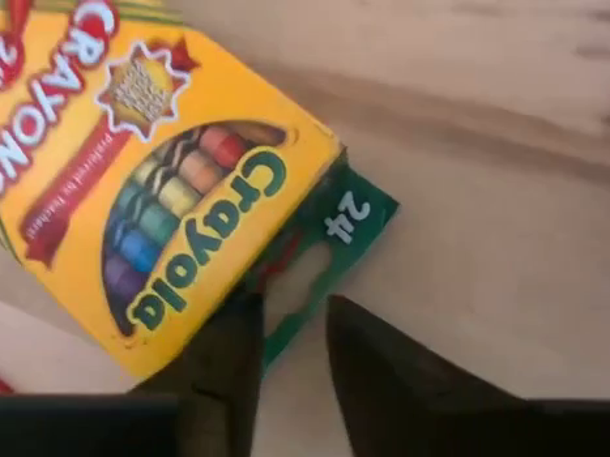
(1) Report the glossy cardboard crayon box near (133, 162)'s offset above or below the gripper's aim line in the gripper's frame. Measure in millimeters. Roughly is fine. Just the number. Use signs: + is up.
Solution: 39
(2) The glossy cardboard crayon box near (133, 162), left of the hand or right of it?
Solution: left
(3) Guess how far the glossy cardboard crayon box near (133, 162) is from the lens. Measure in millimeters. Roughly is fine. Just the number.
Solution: 90
